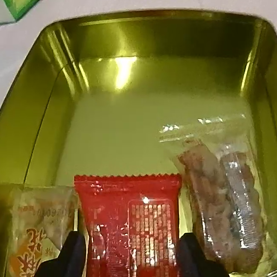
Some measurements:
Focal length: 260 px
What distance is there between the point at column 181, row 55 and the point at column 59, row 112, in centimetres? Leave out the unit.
11.1

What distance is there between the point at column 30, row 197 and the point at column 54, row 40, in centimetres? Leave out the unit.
12.5

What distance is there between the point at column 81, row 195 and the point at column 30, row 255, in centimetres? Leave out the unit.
4.6

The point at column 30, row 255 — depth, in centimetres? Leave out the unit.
12.8

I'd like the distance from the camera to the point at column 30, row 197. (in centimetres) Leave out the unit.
14.9

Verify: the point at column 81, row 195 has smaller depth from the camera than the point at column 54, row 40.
yes

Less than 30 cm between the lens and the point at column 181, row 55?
yes

